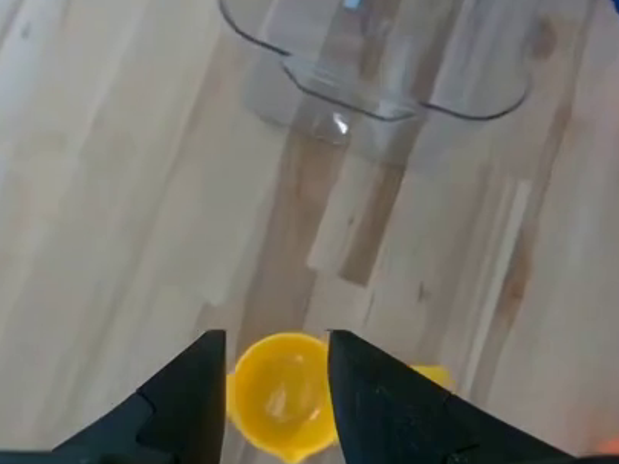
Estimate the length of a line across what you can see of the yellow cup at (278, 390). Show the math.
True size ≈ 7.3 cm
Edge pixels: (273, 337), (285, 461)
Size in pixels = √((285 − 273)² + (461 − 337)²) = 125 px
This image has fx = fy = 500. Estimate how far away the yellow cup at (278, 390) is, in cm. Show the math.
Depth = focal length × true size / size in pixels = 500 × 7.3 / 125 = 29.2 cm
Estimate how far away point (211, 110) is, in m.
0.359
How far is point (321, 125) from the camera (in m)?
0.357
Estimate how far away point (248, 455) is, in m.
0.326
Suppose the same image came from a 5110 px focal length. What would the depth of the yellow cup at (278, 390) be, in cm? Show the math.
Depth = focal length × true size / size in pixels = 5110 × 7.3 / 125 = 298.4 cm
